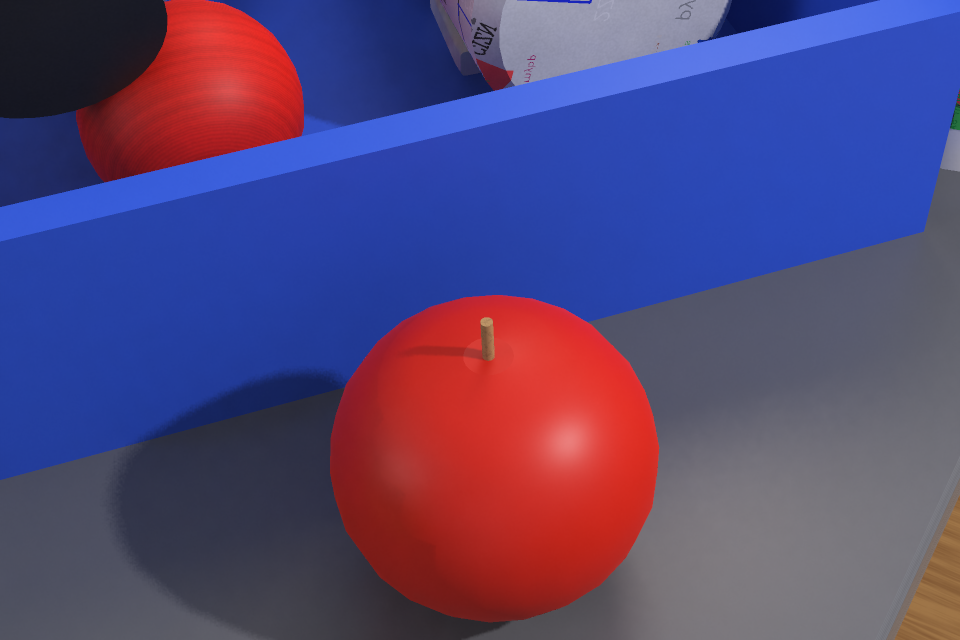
**For this image, is the surface at (234,21) less than 0.68 m away from the camera? Answer yes or no.**
yes

**Could you estimate how far the surface at (623,134) is from the camera?**
around 0.346 m

**What is the distance between the camera and the surface at (157,35)?**
around 0.362 m

**How far into the scene is the surface at (847,126), counting from the camera?**
around 0.368 m

**Is the surface at (259,31) farther from the camera than the surface at (632,605), or is it the other way around?**
the surface at (259,31)

**How far is the surface at (847,126) away from the surface at (371,524)?**
around 0.163 m

**For this image, is the surface at (371,524) less than 0.13 m away from the camera? Answer yes or no.**
no

